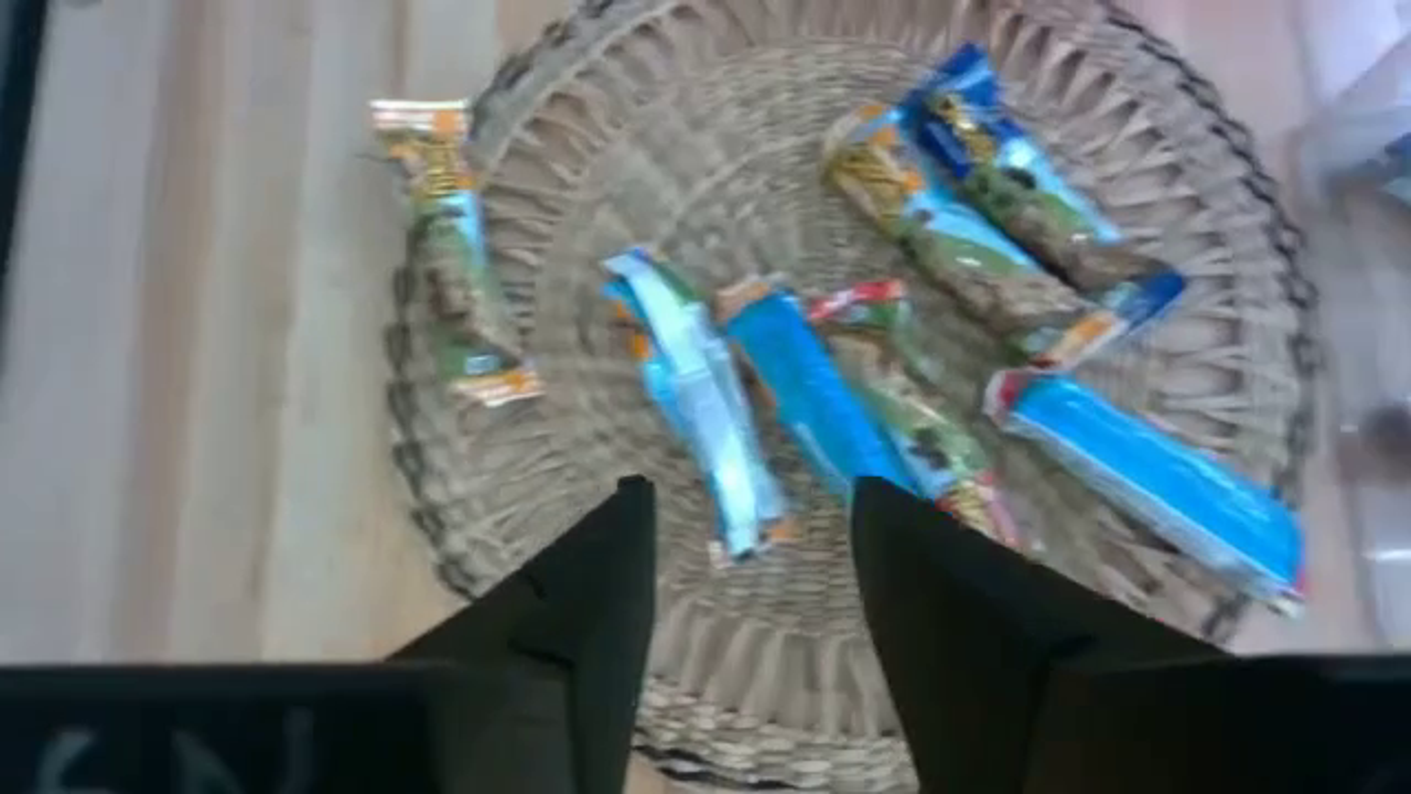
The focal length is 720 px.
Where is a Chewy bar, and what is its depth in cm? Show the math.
Location: (1218, 517)
Edges: (996, 372), (1299, 570)
Apparent size = sqrt((1299 - 996)^2 + (570 - 372)^2) = 362 px
True size: about 12.3 cm
Distance = focal length * true size / apparent size = 720 * 12.3 / 362 = 24.5 cm
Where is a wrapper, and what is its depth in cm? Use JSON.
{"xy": [481, 365], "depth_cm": 28.1}
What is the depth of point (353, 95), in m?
0.335
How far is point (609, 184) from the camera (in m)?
0.311
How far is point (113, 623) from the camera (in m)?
0.298
